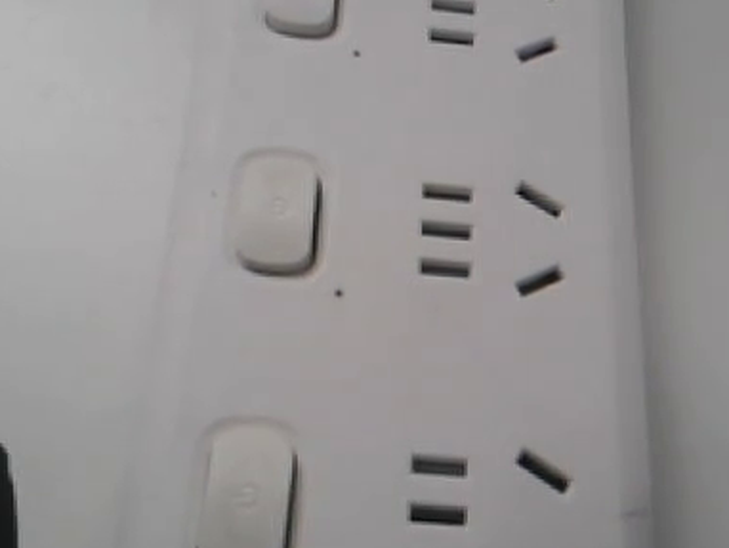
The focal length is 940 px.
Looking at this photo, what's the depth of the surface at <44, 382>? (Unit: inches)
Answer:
About 6.1 in.
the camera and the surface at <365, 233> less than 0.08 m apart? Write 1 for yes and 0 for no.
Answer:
0
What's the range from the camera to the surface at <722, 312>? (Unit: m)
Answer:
Looks like 0.170 m.
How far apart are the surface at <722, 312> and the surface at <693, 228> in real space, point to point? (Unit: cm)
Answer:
Approximately 1.7 cm.
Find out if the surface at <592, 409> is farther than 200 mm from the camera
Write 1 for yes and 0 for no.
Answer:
0
